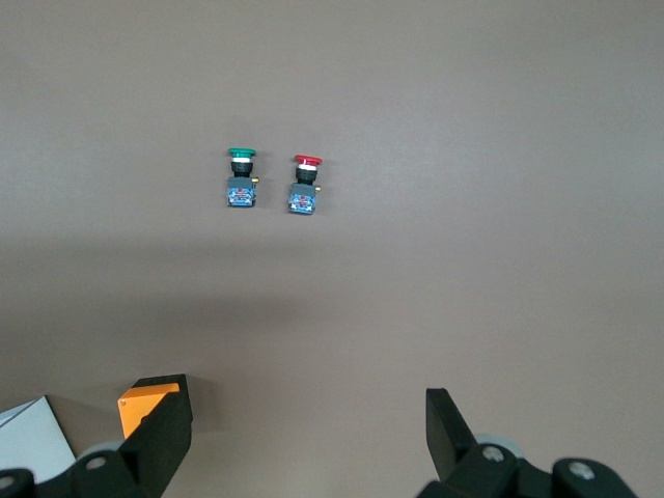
1. Estimate the distance between the camera and the point at (178, 325).
about 593 millimetres
2. Say the depth of the point at (291, 364).
about 606 millimetres
3. What's the z-distance of the point at (166, 324) from the camera?
about 592 millimetres
4. How long would a straight line from the point at (435, 200) to the point at (291, 364) be?
about 324 millimetres
5. Range to the point at (435, 200)?
about 581 millimetres
